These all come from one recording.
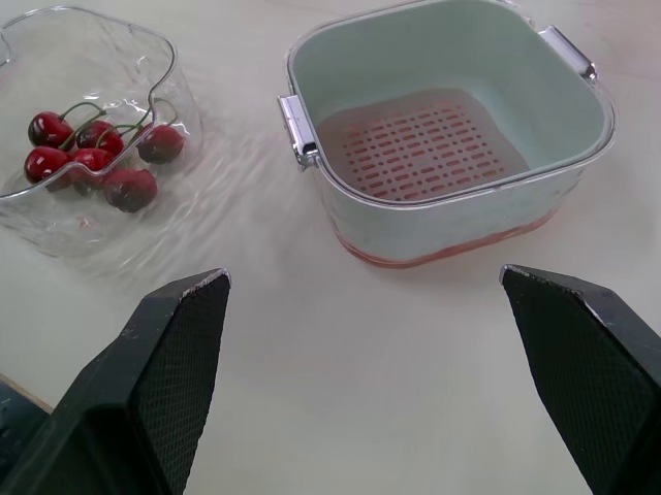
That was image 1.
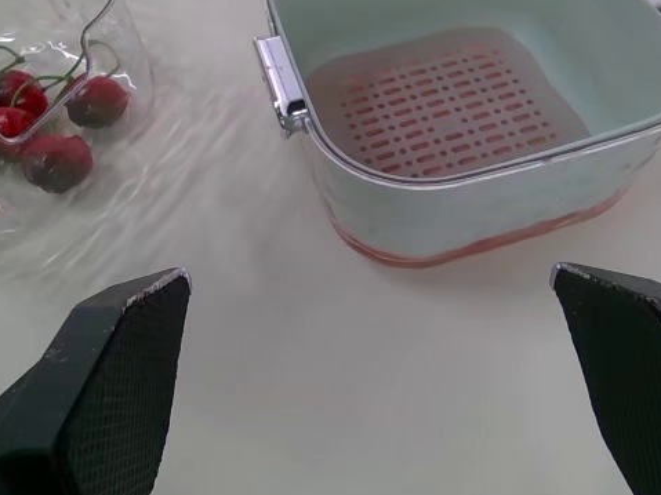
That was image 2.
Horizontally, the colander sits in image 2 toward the right.
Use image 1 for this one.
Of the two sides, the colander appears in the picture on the right.
